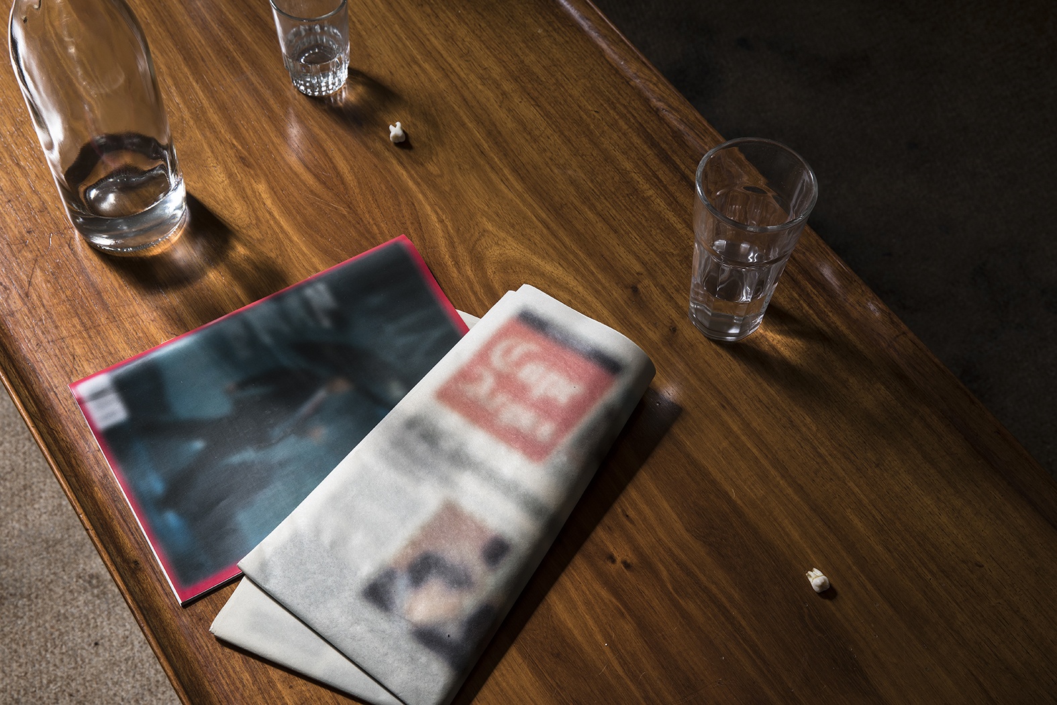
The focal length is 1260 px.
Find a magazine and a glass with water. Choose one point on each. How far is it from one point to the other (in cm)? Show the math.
Magazine: at (263, 407), depth ≈ 78.5 cm
Glass with water: at (745, 230), depth ≈ 75.6 cm
Difference across the image ≈ 31.3 cm
Depth difference = 78.5 - 75.6 = 2.9 cm
Straight-line distance = √(difference across the image² + depth difference²) = √(31.3² + 2.9²) = 31.4 cm
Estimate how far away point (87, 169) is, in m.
0.840
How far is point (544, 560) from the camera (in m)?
0.754
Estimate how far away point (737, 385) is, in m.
0.823
